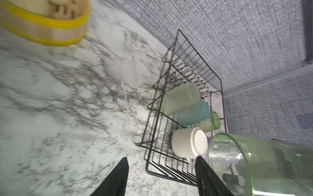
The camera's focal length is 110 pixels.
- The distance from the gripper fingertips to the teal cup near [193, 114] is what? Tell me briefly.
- Around 27.6 centimetres to the teal cup near [193, 114].
